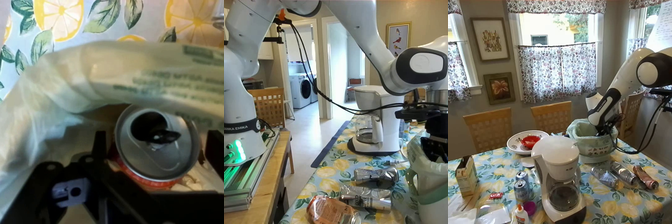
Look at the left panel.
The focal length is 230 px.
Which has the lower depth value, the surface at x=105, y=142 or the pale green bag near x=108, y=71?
the pale green bag near x=108, y=71
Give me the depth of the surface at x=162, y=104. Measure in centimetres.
8 cm
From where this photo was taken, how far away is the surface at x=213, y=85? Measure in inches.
3 in
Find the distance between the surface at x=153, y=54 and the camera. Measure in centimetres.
8 cm
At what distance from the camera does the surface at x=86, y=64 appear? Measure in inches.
3 in
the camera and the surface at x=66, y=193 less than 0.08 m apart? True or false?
false
